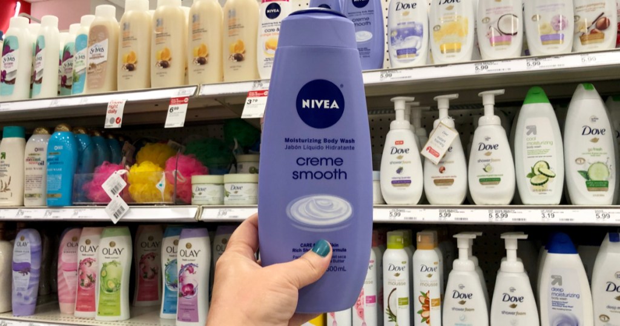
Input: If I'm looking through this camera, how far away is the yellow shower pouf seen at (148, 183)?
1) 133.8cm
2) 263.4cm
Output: 1) 133.8cm
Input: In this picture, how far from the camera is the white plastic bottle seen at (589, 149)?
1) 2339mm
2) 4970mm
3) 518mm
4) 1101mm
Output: 4) 1101mm
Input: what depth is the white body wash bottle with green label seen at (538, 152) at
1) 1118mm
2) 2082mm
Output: 1) 1118mm
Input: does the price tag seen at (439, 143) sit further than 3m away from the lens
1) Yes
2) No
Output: 2) No
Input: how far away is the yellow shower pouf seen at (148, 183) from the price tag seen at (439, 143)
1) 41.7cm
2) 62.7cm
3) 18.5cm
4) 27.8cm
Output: 2) 62.7cm
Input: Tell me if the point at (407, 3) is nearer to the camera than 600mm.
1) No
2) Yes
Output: 1) No
